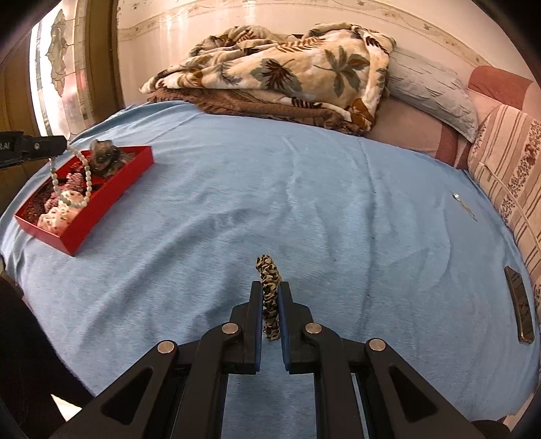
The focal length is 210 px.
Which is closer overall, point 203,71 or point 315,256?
point 315,256

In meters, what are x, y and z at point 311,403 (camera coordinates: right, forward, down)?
(0.033, 0.111, 0.122)

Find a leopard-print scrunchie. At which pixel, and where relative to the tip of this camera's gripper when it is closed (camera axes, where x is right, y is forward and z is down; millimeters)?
[269, 297], offset (1, -10, 1)

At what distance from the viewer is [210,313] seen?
15.7cm

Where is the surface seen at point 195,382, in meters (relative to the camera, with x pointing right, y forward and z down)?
(-0.023, 0.051, 0.047)

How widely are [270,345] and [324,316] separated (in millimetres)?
52

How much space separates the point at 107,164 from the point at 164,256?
8.91 inches

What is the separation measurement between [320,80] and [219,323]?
22.84 inches

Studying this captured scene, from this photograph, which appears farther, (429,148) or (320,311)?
(429,148)

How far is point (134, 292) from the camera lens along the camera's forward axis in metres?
0.162

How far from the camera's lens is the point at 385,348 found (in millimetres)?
64

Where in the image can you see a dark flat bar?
[519, 304]

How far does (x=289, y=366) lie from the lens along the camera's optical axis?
0.067m

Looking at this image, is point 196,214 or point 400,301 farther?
point 196,214

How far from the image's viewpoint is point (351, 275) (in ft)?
0.627

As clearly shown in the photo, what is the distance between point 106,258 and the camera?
0.183m

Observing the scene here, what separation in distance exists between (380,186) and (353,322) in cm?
26.0

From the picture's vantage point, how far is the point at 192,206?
25.2 cm

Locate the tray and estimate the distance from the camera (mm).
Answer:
(112, 202), 245 mm

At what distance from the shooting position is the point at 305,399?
113mm
